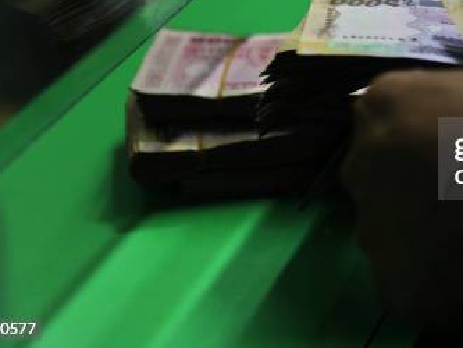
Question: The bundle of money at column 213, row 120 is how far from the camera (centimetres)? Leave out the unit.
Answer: 66

